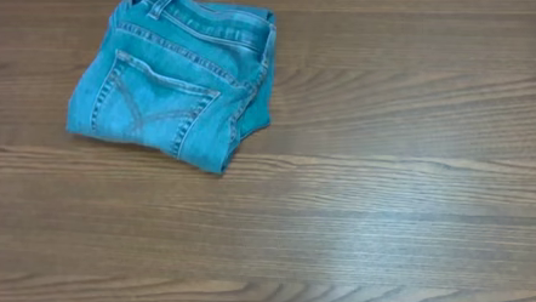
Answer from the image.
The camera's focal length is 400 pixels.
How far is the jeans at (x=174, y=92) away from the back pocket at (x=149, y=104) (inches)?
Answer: Approx. 1.3 in.
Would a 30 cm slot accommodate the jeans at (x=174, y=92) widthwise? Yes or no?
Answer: Yes.
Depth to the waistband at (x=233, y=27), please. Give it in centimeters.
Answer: Approx. 46.9 cm.
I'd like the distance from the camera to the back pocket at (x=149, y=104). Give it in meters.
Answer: Approx. 0.469 m.
